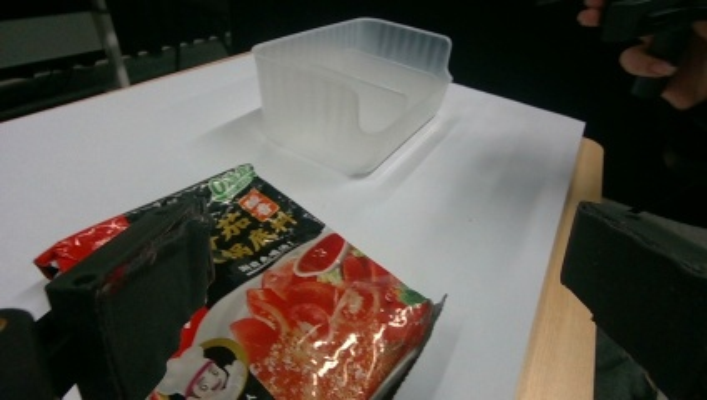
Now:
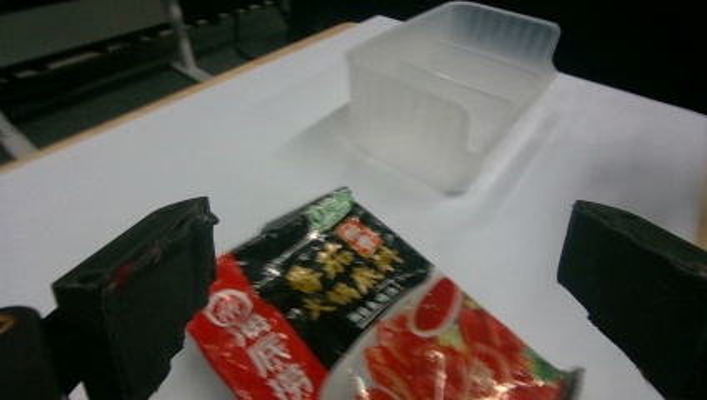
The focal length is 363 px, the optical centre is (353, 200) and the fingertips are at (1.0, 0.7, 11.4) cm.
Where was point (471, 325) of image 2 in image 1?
[351, 268]
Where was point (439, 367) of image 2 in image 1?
[314, 297]
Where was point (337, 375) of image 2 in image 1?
[216, 311]
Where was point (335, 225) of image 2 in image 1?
[236, 196]
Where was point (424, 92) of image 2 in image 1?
[319, 76]
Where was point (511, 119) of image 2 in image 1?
[408, 110]
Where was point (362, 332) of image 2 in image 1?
[249, 278]
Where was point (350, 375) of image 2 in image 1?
[229, 310]
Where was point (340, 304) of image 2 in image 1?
[231, 258]
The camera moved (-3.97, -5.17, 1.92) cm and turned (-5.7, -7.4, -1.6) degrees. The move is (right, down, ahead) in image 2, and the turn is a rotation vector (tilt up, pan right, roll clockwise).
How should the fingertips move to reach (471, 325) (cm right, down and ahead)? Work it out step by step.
Same point in image 1: (351, 268)
Lens distortion: small
Without the rotation = (351, 268) rotated by (5.7, 7.4, 1.6) degrees = (396, 232)
Parallax in y = 232 - 325 = -93 px
Pixels from centre = 232 - 200 = 32 px
Depth = (focal length · move down - pixels from centre · move ahead) / parallax = (363 · (-5.17) - 32 · 1.92) / (-93) = (-1876.71 - 61.44) / (-93) = -1938.15 / (-93) = 20.8 cm
Right of the camera = (x - centre x) · depth / focal length = (471 - 353) · 20.8 / 363 = 6.8 cm
Down from the camera = (y - centre y) · depth / focal length = (325 - 200) · 20.8 / 363 = 7.2 cm
Offset = (right, down, depth) - fingertips = (6.8, 7.2, 20.8) - (1.0, 0.7, 11.4) = (5.8, 6.5, 9.4) cm
Is that point where the fingertips would close? no
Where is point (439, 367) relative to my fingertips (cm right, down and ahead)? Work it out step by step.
Same point in image 1: (314, 297)
Lens distortion: small
Without the rotation = (314, 297) rotated by (5.7, 7.4, 1.6) degrees = (359, 258)
Parallax in y = 258 - 367 = -109 px
Pixels from centre = 258 - 200 = 58 px
Depth = (focal length · move down - pixels from centre · move ahead) / parallax = (363 · (-5.17) - 58 · 1.92) / (-109) = (-1876.71 - 111.36) / (-109) = -1988.07 / (-109) = 18.2 cm
Right of the camera = (x - centre x) · depth / focal length = (439 - 353) · 18.2 / 363 = 4.3 cm
Down from the camera = (y - centre y) · depth / focal length = (367 - 200) · 18.2 / 363 = 8.4 cm
Offset = (right, down, depth) - fingertips = (4.3, 8.4, 18.2) - (1.0, 0.7, 11.4) = (3.3, 7.7, 6.8) cm
Is that point where the fingertips would close? no
